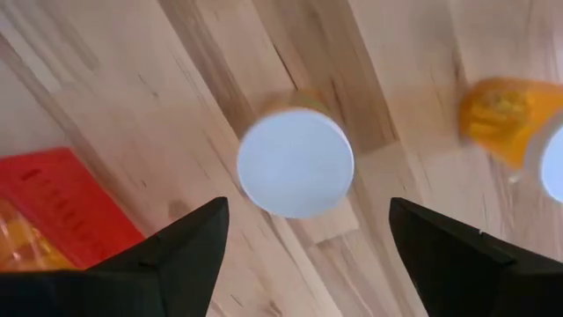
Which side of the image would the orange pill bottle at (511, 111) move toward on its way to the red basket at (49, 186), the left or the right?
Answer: Left.
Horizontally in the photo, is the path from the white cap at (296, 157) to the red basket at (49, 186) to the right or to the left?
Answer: Left.
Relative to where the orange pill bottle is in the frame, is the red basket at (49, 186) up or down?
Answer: Down.
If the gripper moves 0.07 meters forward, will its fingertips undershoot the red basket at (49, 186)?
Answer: No.
